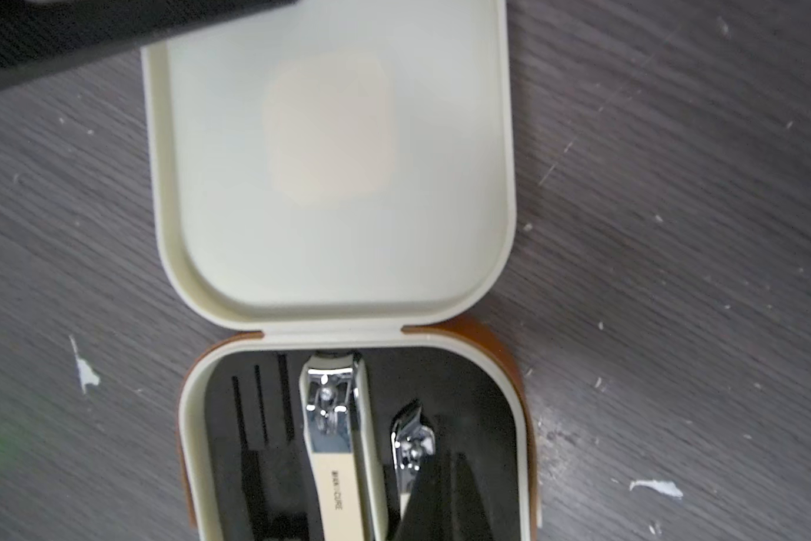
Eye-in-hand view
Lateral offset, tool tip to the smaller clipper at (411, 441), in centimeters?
Left: 1.5 cm
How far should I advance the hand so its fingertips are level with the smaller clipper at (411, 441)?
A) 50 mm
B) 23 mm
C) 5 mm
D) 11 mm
B
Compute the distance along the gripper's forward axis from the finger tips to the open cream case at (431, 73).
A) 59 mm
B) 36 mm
A
